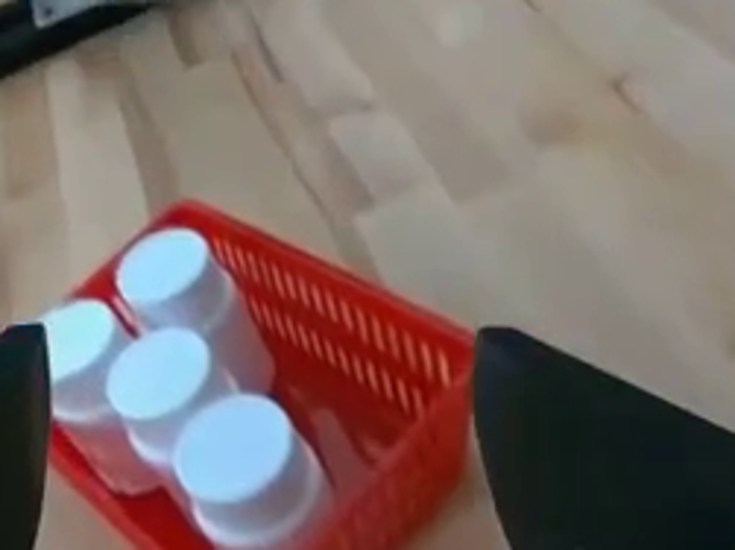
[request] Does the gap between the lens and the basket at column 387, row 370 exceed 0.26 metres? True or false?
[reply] True
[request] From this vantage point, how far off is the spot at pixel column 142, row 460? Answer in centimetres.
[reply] Somewhere near 32.9 centimetres.
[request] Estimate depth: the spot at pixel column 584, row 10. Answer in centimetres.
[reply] 49.5 centimetres.
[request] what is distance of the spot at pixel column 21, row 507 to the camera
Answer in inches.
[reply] 3.4 inches.
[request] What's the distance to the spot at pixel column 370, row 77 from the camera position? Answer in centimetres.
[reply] Roughly 50.3 centimetres.
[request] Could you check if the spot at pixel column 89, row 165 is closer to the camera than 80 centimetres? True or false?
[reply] True
